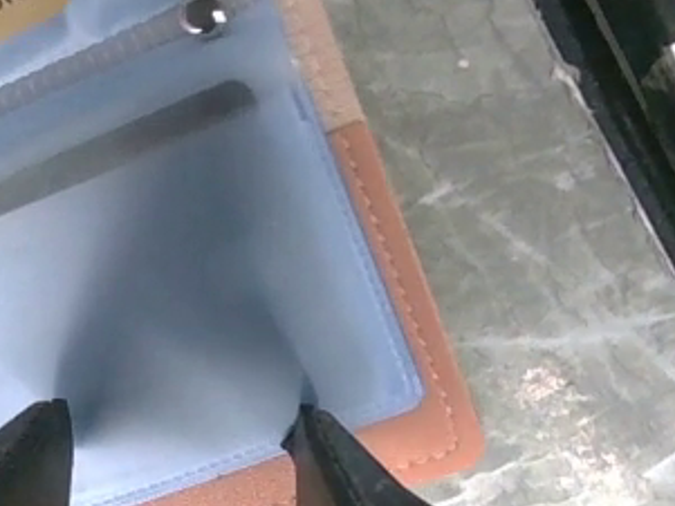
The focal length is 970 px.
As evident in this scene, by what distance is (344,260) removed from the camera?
14.5 centimetres

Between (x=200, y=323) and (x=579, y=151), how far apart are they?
60mm

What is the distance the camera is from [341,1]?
139mm

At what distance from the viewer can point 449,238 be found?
0.485ft

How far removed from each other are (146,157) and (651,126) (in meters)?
0.07

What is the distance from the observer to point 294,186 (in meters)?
0.14

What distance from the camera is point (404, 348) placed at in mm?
150

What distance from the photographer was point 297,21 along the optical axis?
0.14m

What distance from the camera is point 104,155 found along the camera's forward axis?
0.14 metres

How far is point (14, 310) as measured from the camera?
0.14 metres

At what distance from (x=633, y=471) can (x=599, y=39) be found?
0.07m

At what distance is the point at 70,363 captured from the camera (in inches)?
5.80

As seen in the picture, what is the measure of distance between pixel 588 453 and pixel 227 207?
7.0cm

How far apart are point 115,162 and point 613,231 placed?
7.3 centimetres

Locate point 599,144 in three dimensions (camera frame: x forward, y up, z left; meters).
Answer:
(0.143, 0.015, -0.036)

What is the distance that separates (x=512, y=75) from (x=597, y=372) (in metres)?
0.05

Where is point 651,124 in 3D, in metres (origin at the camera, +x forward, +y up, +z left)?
(0.142, 0.018, -0.043)

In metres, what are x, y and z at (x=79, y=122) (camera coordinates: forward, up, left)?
(0.139, 0.019, 0.038)
